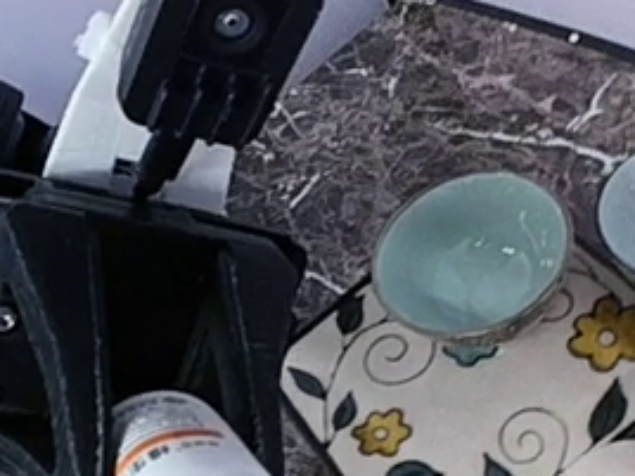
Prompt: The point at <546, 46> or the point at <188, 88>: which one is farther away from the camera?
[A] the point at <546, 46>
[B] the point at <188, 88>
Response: [A] the point at <546, 46>

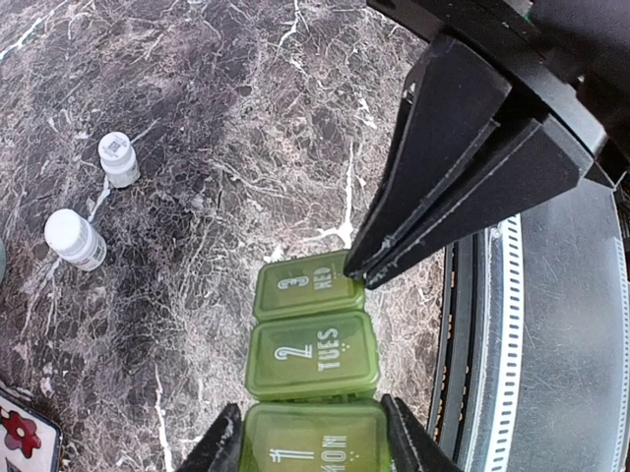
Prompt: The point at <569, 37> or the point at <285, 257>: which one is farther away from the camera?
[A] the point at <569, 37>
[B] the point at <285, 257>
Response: [B] the point at <285, 257>

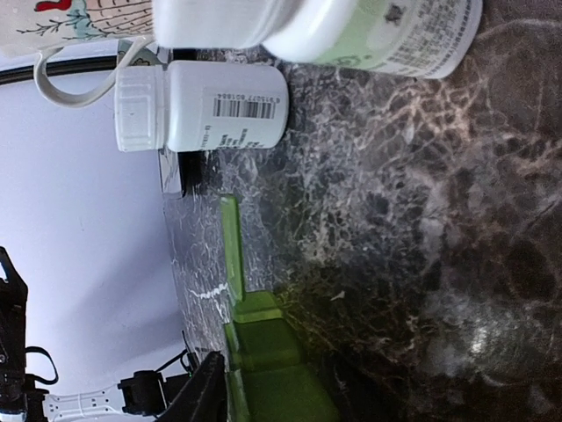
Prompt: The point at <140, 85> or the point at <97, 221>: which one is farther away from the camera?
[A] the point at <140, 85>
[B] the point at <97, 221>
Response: [B] the point at <97, 221>

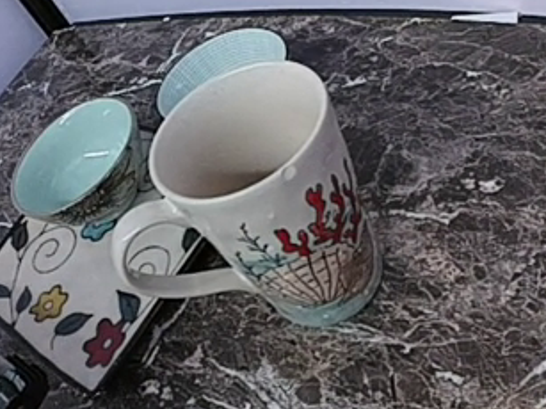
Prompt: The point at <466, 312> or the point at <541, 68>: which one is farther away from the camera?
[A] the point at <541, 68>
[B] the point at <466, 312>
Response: [A] the point at <541, 68>

